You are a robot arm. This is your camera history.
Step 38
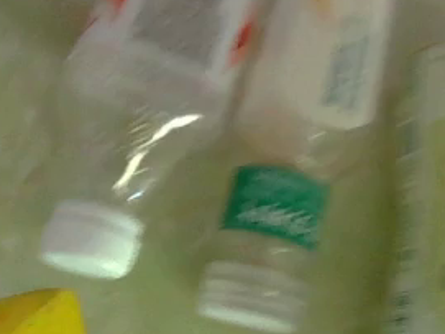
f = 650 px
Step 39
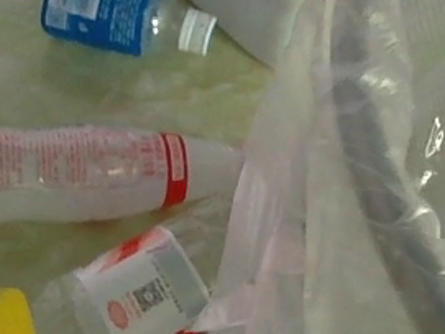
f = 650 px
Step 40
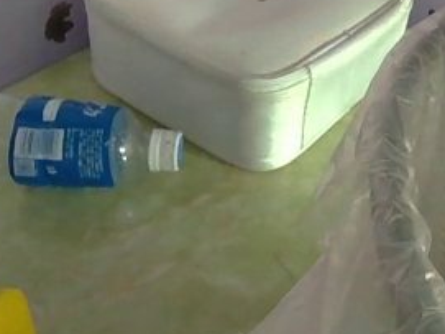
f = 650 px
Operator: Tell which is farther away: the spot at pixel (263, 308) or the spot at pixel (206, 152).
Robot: spot at pixel (206, 152)
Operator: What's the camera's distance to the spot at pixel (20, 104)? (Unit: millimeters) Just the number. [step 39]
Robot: 458
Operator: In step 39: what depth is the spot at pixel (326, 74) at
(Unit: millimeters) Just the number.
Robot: 128
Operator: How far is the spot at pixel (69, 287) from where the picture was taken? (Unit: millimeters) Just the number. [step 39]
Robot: 334
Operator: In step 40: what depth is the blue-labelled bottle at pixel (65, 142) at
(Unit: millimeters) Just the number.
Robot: 476
